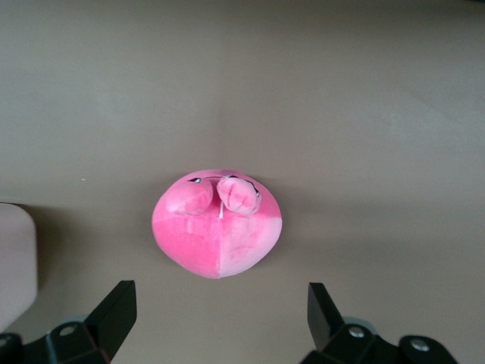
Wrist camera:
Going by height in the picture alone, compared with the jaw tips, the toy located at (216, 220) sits higher.
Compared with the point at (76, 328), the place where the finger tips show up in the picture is higher.
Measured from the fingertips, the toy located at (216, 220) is 7.9 inches away.
